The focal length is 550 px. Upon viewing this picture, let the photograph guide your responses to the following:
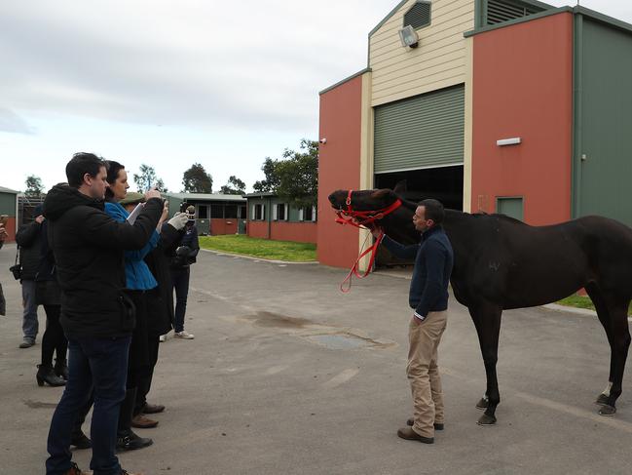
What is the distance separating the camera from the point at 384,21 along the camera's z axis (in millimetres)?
16469

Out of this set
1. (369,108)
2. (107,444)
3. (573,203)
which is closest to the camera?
(107,444)

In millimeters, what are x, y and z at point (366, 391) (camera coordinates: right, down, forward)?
(484, 1470, 5234)

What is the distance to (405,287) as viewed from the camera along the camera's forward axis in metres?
13.8

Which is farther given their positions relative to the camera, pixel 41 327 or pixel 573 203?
pixel 573 203

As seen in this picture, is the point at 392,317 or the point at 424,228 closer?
the point at 424,228

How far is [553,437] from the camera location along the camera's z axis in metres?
4.13

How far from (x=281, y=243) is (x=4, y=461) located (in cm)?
2902

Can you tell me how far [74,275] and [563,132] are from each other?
37.1 ft

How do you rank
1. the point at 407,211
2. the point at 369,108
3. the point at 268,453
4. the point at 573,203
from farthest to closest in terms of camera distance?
the point at 369,108
the point at 573,203
the point at 407,211
the point at 268,453

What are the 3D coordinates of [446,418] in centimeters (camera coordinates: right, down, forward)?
(108, 150, 455)

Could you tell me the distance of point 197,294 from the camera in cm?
1263

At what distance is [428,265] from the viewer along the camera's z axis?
4039 millimetres

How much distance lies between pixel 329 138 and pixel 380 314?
35.6ft

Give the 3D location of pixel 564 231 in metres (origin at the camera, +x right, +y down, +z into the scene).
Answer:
(2.34, -0.05, 5.16)

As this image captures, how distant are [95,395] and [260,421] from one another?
5.11 ft

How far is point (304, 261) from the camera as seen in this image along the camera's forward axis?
21297 mm

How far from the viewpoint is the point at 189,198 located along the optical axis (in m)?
42.3

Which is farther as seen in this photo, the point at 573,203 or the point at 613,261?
the point at 573,203

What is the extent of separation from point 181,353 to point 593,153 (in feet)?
33.0

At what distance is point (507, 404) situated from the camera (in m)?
4.92

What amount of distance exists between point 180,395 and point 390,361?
2.50m

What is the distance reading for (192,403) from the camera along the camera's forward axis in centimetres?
489
